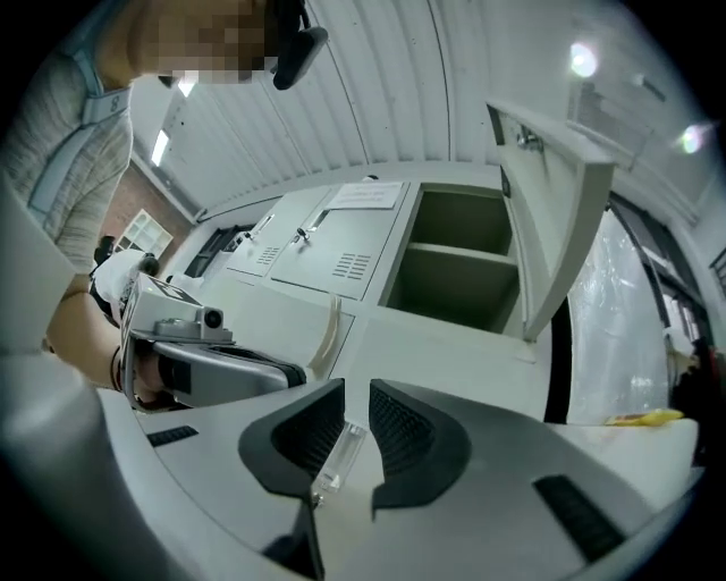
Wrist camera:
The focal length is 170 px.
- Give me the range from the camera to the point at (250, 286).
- About 42.4 cm.
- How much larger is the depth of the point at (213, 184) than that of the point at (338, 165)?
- About 70.6 cm.
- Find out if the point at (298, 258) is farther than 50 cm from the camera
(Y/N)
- N.
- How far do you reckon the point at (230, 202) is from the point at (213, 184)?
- About 48.1 cm.
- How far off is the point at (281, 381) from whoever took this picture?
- About 7.9 cm.
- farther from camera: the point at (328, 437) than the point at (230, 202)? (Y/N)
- N.
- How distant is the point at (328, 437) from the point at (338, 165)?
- About 197.6 cm.
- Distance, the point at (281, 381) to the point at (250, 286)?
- About 43.6 cm.
